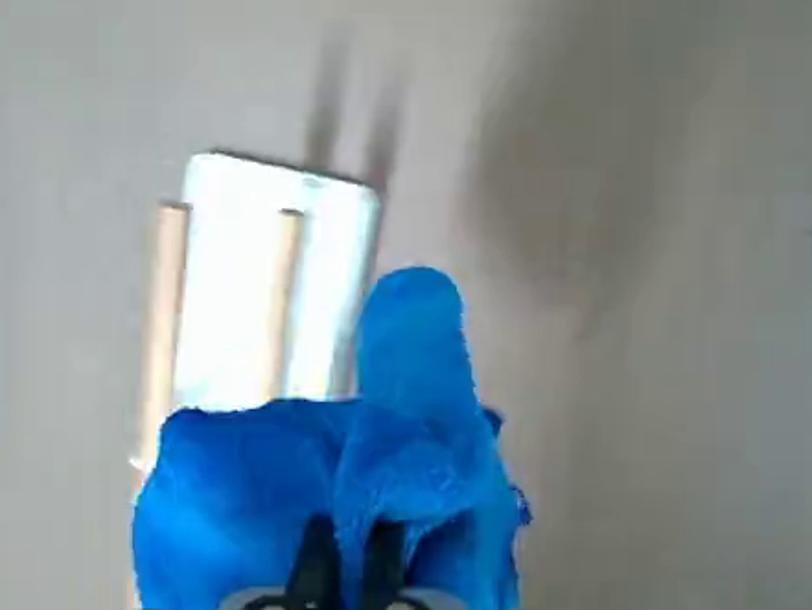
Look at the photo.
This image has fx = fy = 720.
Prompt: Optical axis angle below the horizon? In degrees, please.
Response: 72°.

